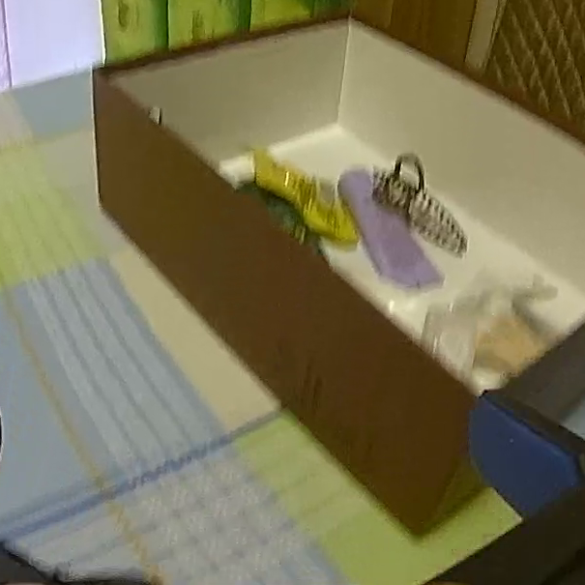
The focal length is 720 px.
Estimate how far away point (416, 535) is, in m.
0.31
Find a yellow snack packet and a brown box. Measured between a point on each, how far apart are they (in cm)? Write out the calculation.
Yellow snack packet: pixel (317, 201), depth: about 50.0 cm
Brown box: pixel (334, 96), depth: about 59.0 cm
Gap across the image: about 9.4 cm
Depth gap = 59.0 - 50.0 = 9.0 cm
Straight-line distance = sqrt(gap across the image^2 + depth gap^2) = sqrt(9.4^2 + 9.0^2) = 13.0 cm
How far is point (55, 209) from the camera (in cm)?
50.6
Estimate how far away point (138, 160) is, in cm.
42.8
